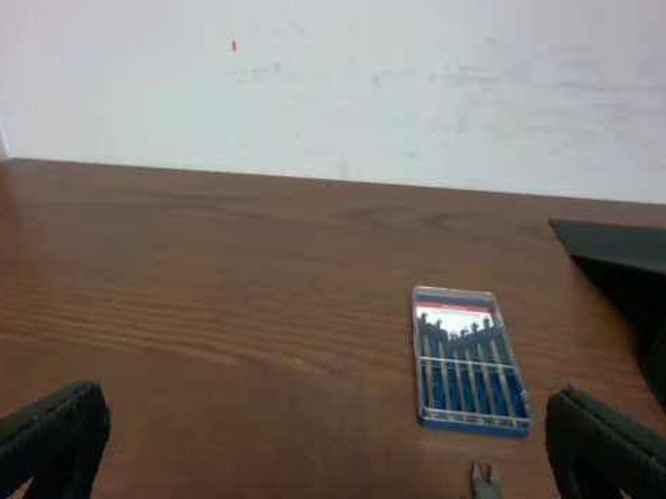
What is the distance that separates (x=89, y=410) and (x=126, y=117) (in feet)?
2.00

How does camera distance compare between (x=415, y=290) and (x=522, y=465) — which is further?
(x=415, y=290)

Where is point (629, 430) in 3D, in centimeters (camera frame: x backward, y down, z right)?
(-7.3, 3.0, 4.8)

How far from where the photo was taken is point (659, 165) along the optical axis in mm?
549

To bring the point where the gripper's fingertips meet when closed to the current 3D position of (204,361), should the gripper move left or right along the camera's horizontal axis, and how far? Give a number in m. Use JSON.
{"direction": "left", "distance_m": 0.093}

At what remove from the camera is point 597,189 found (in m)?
0.57

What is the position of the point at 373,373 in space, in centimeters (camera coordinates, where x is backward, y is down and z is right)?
(-32.4, 8.9, 2.9)

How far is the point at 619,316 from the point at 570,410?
35.9 centimetres

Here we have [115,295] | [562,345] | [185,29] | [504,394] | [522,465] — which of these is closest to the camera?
[522,465]

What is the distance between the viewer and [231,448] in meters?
0.27

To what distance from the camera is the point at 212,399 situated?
30.0cm

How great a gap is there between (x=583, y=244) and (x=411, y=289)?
0.695 ft

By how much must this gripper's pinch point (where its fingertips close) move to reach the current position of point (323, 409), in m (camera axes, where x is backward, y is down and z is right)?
(-0.201, 0.072, -0.005)

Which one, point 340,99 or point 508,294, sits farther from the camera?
point 340,99

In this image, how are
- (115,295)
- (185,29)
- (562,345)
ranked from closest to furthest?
(562,345)
(115,295)
(185,29)

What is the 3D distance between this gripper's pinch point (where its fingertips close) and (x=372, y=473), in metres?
0.19

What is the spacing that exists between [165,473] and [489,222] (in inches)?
16.53

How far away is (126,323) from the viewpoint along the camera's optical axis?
0.36 meters

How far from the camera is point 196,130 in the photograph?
23.88 inches

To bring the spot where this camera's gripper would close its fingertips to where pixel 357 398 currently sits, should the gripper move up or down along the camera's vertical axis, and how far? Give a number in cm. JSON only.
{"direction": "down", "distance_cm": 6.7}

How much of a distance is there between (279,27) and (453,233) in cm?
31.2

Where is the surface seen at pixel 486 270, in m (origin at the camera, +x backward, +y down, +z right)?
(-0.441, 0.021, 0.150)

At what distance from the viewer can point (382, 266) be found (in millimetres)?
444

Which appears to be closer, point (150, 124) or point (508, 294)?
point (508, 294)

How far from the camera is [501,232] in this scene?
0.51 metres

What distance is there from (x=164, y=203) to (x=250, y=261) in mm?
179

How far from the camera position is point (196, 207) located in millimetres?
548
